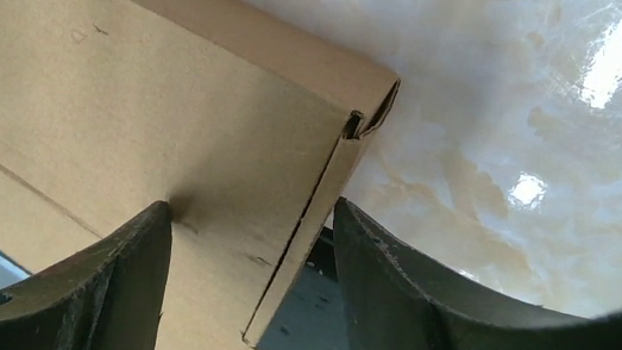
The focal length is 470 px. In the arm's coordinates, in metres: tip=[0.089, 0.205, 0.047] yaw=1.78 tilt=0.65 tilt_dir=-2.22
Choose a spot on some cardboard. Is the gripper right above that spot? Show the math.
Cardboard: pixel (92, 85)
Going straight down, the gripper lands at: (253, 208)
Error right in the picture ≈ -0.049 m
Error up in the picture ≈ 0.038 m
Picture right, in the arm's axes = (cos(yaw), sin(yaw)) = (cos(1.78), sin(1.78)) = (-0.208, 0.978)
Picture up, in the arm's axes = (-sin(yaw), cos(yaw)) = (-0.978, -0.208)
Move = error right · picture right + error up · picture up = -0.049 · (-0.208, 0.978) + 0.038 · (-0.978, -0.208) = (-0.027, -0.056) m
Goal = tip + move = (0.089, 0.205) + (-0.027, -0.056) = (0.062, 0.149) m
Length of the move = √((-0.027)² + (-0.056)²) = 0.062 m
Lined up (within 0.02 m)? 0.062 ≥ 0.02, so no
